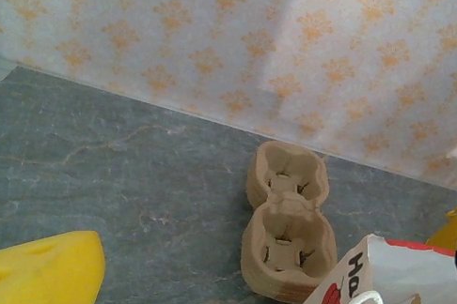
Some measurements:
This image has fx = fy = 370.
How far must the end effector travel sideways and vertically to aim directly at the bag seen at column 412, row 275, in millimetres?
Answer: Getting the TCP in line with the bag seen at column 412, row 275 takes 109 millimetres to the right and 175 millimetres down.
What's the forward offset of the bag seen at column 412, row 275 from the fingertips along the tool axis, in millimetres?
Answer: The bag seen at column 412, row 275 lies ahead of the gripper tips, along the gripper axis, by 141 millimetres.
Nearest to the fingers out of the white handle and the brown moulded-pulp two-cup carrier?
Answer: Checking the white handle against the brown moulded-pulp two-cup carrier, the one nearer my gripper is the white handle.
